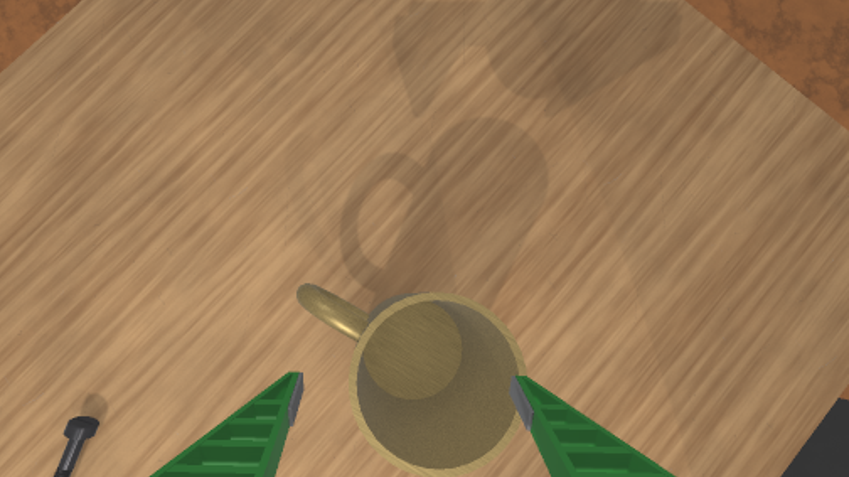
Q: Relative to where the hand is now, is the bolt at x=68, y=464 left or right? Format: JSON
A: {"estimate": "left"}
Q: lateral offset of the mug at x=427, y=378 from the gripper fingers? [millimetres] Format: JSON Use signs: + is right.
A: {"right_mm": 20}
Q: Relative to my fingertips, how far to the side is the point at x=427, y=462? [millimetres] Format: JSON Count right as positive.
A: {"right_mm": 10}
